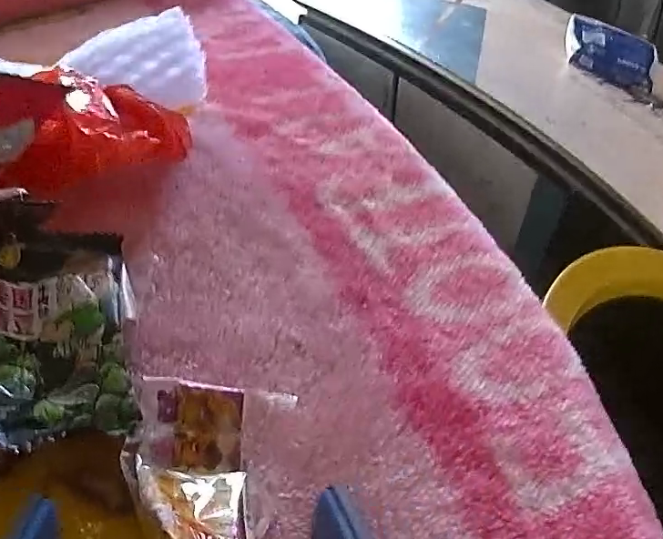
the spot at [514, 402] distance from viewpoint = 15.1 centimetres.
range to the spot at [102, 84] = 20.8 centimetres.
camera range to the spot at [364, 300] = 17.3 centimetres.
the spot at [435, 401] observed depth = 14.7 centimetres.
